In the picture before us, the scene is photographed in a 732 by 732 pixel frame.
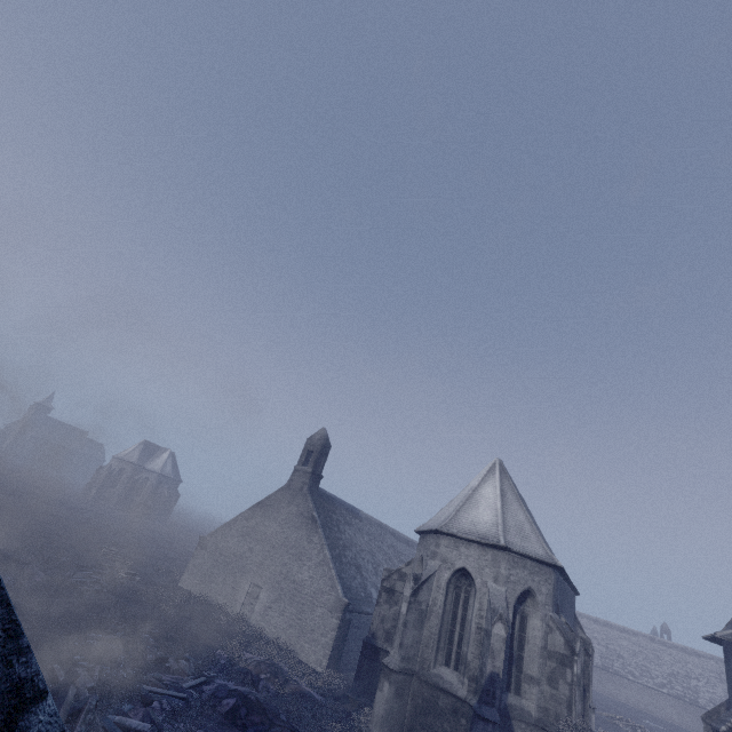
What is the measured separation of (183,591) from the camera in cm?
2261

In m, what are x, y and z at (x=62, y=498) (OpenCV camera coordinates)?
(-43.07, 18.73, 51.91)

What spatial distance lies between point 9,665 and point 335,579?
2270 cm

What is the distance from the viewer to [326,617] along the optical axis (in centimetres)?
1988

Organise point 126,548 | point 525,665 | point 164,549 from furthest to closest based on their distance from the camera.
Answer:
point 164,549 > point 126,548 > point 525,665

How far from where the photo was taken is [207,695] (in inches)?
450

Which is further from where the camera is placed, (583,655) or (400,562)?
(400,562)

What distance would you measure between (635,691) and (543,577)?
55570 millimetres

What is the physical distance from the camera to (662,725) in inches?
1618

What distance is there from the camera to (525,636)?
14.6 metres

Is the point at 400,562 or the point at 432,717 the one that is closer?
the point at 432,717

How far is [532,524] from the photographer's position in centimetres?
1708

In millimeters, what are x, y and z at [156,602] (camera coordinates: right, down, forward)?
(-11612, 13068, 20250)

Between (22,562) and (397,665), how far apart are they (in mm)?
18469

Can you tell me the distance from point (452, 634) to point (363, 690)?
5038 millimetres

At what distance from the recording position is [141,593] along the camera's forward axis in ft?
65.1

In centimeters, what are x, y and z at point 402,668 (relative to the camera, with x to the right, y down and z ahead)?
(136, 1146, 1386)

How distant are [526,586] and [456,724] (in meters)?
5.33

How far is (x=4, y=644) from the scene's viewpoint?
1.16m

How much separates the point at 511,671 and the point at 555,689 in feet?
4.91

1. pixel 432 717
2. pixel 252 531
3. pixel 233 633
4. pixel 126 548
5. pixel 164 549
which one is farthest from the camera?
pixel 164 549

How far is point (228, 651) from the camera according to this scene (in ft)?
53.1

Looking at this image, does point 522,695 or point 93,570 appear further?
point 93,570
